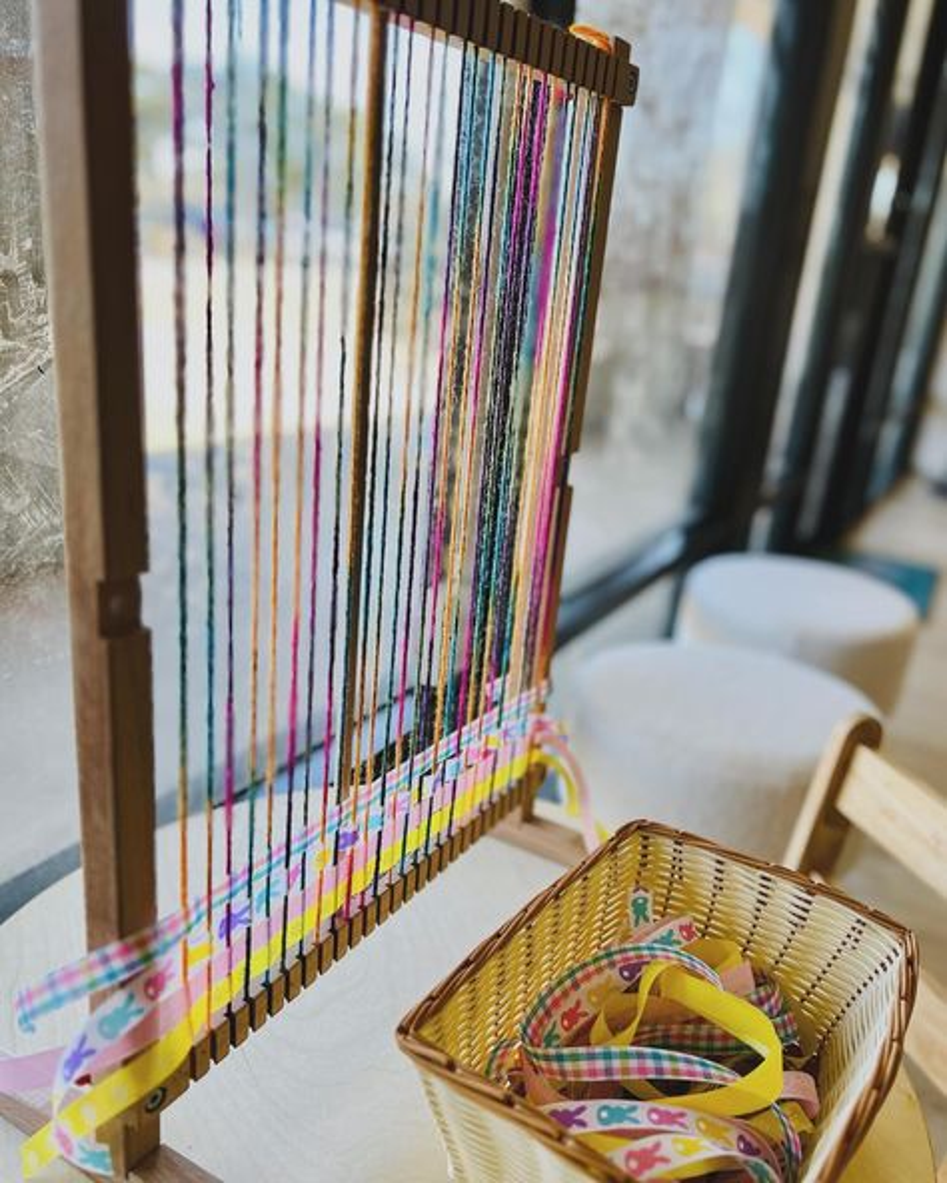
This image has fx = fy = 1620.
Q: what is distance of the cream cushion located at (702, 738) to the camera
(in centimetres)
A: 198.0 centimetres, roughly.
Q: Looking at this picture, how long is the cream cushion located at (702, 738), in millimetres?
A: About 370 millimetres, I think.
